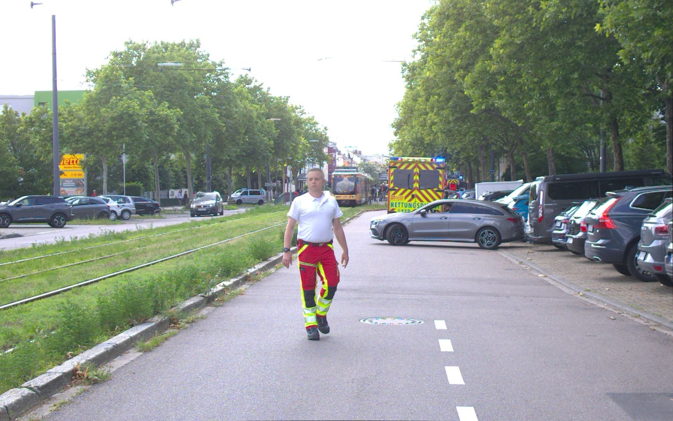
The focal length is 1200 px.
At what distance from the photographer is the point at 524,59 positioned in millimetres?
33771

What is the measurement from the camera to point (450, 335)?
1286cm

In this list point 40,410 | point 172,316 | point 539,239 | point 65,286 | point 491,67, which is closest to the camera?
point 40,410

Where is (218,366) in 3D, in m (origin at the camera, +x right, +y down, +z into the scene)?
(-1.00, 1.37, 10.38)

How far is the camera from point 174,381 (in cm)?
951

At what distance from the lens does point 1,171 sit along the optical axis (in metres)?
72.5

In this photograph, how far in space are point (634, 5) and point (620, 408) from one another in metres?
15.4

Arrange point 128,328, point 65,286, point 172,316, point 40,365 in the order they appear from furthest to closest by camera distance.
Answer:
1. point 65,286
2. point 172,316
3. point 128,328
4. point 40,365

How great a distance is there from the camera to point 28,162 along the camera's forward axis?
74.0 m

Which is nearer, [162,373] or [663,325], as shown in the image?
[162,373]

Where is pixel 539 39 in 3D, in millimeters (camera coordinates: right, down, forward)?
(5727, -4600, 33426)

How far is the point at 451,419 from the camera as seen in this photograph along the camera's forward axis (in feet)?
26.9

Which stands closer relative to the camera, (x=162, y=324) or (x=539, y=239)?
(x=162, y=324)

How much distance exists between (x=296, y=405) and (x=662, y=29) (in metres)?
20.1

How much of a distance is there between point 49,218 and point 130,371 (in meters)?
49.5

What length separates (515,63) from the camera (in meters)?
34.4

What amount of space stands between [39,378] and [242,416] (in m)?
1.78

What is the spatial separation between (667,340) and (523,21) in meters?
22.5

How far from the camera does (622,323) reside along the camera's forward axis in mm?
14364

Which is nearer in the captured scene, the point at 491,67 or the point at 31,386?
the point at 31,386

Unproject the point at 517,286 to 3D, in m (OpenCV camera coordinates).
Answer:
(3.11, 1.35, 20.43)

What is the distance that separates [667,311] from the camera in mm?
15620

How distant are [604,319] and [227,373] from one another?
6491 millimetres
